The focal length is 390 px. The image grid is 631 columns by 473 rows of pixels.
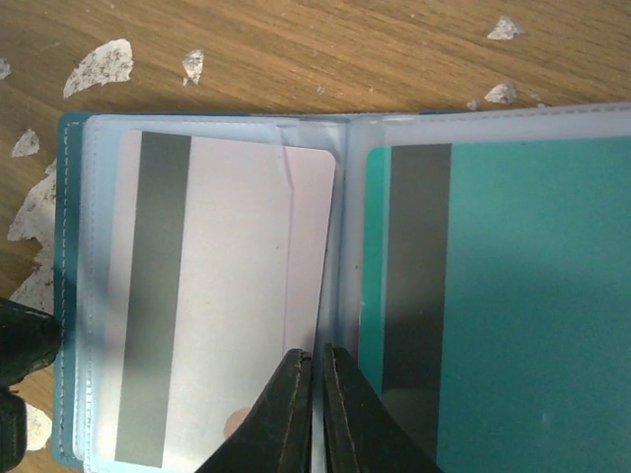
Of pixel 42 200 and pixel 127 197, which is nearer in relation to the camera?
pixel 127 197

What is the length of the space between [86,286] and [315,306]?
6.2cm

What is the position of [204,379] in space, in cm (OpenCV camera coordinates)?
(-2.8, 3.5, 9.5)

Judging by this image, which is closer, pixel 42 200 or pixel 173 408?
pixel 173 408

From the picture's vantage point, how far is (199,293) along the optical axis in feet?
0.31

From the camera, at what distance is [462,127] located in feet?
0.27

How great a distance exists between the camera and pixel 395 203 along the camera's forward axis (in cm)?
8.3

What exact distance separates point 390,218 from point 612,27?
6.6 centimetres

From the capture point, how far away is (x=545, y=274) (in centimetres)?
7.6

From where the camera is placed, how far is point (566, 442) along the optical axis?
7.6 centimetres

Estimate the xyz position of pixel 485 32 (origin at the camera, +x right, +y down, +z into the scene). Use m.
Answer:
(0.041, -0.050, 0.092)

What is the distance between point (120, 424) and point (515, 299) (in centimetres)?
9.9

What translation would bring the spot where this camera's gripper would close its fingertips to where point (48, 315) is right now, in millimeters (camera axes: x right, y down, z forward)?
(-74, -12, 9)

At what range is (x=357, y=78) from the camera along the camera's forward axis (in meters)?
0.10

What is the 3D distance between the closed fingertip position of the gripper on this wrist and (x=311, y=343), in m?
0.009

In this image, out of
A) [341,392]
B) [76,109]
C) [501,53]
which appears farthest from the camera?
[76,109]

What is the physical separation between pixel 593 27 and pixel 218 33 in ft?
0.31

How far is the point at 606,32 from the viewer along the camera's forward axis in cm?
8.6

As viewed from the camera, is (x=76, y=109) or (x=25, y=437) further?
(x=76, y=109)

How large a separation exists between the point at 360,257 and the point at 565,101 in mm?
60

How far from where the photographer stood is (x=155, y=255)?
9.5 cm

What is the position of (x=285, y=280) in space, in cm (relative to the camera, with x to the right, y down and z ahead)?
(-0.8, 1.0, 9.3)

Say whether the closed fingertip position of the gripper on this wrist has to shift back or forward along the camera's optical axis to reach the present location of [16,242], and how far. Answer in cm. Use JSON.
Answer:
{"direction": "forward", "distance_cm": 2.9}

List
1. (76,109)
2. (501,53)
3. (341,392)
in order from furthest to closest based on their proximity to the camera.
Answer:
1. (76,109)
2. (501,53)
3. (341,392)

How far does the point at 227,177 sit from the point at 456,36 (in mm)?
66

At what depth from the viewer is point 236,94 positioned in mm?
107

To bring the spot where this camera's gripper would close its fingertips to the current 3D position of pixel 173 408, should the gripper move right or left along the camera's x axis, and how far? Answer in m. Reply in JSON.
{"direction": "left", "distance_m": 0.036}
